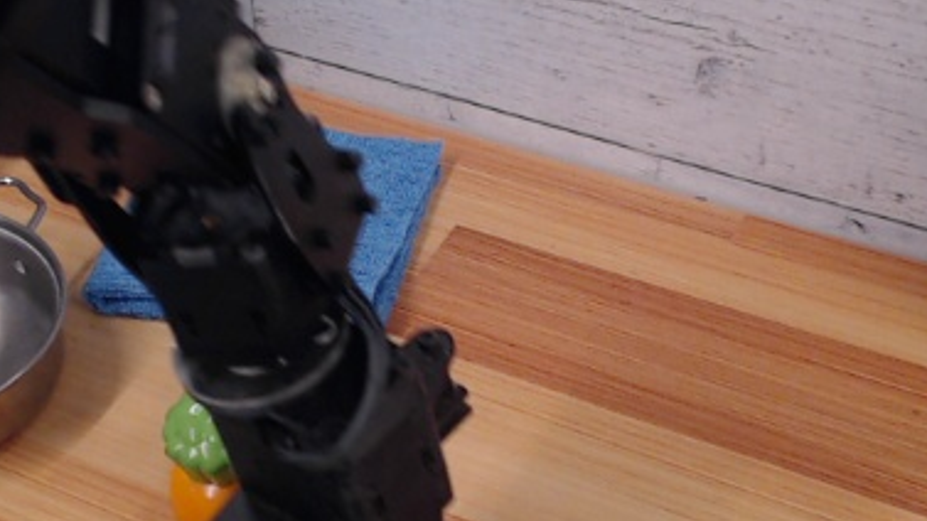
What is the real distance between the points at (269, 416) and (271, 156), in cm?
6.3
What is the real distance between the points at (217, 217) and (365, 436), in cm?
5.4
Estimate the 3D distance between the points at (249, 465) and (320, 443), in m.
0.041
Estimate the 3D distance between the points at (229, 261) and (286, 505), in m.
0.073
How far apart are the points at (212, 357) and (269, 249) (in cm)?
3.4
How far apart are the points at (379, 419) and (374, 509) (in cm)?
2.3
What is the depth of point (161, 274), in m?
0.301
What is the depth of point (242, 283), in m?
0.298
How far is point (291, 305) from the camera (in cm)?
30.7
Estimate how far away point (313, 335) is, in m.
0.320
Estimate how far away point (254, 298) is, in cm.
30.1
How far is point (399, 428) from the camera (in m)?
0.319
